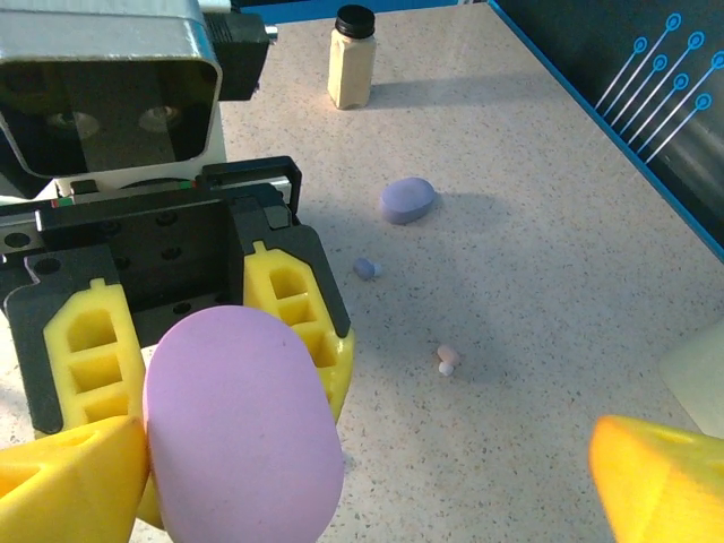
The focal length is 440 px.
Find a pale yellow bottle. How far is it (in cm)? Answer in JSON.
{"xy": [353, 48], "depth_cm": 47.8}
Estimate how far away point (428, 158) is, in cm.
52.1
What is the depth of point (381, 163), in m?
0.51
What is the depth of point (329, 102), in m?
0.55
